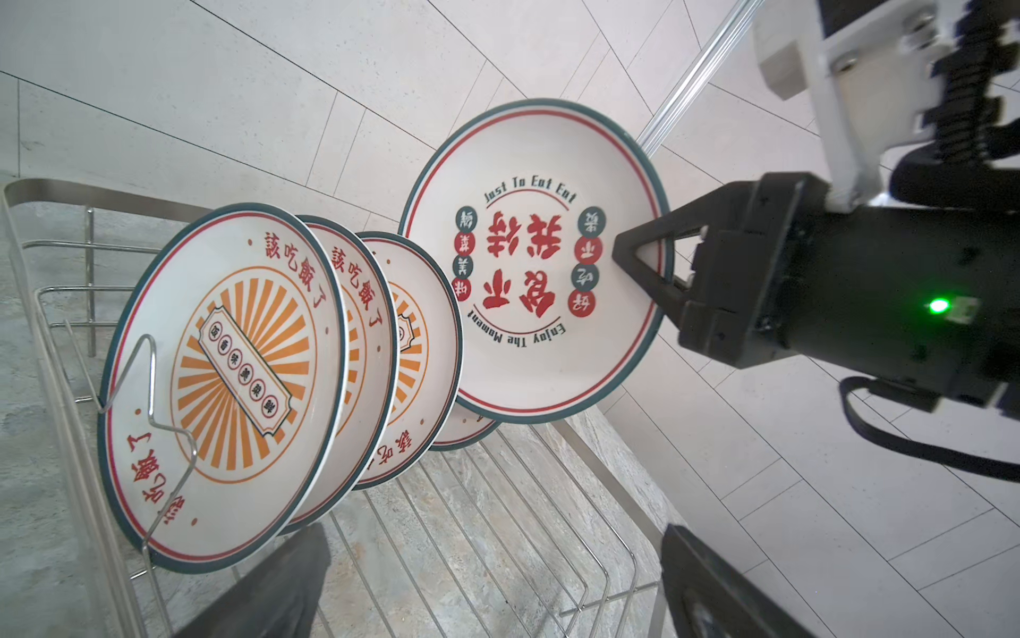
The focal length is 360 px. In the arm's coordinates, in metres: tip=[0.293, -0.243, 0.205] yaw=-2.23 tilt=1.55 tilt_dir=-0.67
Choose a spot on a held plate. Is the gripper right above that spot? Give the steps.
Held plate: at (535, 259)
Spot straight below the gripper: below the picture
Gap right in the picture ≈ 0.017 m
Gap up in the picture ≈ 0.188 m
Picture right, in the arm's axes = (cos(yaw), sin(yaw)) = (cos(-2.23), sin(-2.23)) = (-0.612, -0.790)
Picture up, in the arm's axes = (-sin(yaw), cos(yaw)) = (0.790, -0.612)
Move = gap right × picture right + gap up × picture up = 0.017 × (-0.612, -0.790) + 0.188 × (0.790, -0.612) = (0.138, -0.128) m
Target = tip + move = (0.293, -0.243) + (0.138, -0.128) = (0.431, -0.371) m
Length of the move = √(0.138² + (-0.128)²) = 0.188 m
Lined up (within 0.02 m)? 0.188 ≥ 0.02, so no
